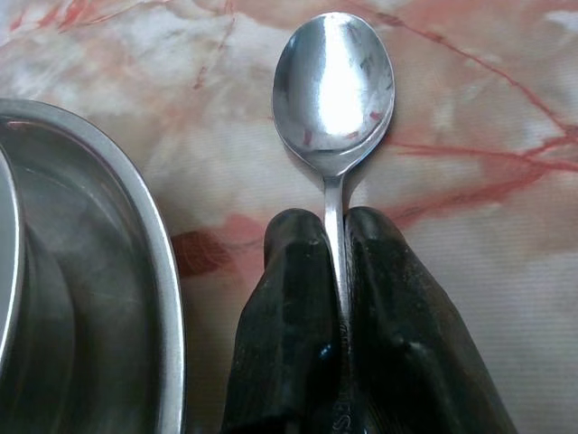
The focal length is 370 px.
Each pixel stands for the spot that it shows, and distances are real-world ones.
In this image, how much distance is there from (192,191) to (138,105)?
2.05 inches

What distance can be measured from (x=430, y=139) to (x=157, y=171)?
90mm

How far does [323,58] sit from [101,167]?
0.263 feet

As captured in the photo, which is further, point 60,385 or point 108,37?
point 108,37

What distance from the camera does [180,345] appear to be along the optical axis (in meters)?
0.068

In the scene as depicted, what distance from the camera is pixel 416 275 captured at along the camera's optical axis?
0.069m

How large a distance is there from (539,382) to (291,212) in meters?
0.069

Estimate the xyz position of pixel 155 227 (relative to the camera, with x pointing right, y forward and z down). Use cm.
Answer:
(-3.2, 8.6, 0.4)

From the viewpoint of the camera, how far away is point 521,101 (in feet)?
0.351

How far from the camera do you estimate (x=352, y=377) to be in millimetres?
76

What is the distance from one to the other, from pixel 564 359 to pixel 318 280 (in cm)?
5.9

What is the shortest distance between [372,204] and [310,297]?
48 millimetres

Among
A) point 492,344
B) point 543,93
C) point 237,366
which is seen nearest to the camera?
point 237,366

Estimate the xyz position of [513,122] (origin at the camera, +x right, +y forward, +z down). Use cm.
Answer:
(6.5, 10.5, -2.6)

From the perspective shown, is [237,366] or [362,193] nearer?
[237,366]

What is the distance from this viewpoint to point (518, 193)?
0.096 metres

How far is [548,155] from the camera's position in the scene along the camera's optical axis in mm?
99

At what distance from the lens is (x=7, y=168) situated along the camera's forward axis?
76 mm

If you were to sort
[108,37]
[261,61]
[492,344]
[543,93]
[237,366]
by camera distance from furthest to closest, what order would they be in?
[108,37]
[261,61]
[543,93]
[492,344]
[237,366]

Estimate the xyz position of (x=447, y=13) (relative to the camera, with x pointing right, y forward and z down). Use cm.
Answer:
(5.5, 12.5, -6.9)

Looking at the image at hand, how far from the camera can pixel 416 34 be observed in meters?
0.122

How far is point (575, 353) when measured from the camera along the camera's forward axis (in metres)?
0.079

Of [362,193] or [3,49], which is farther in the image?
[3,49]
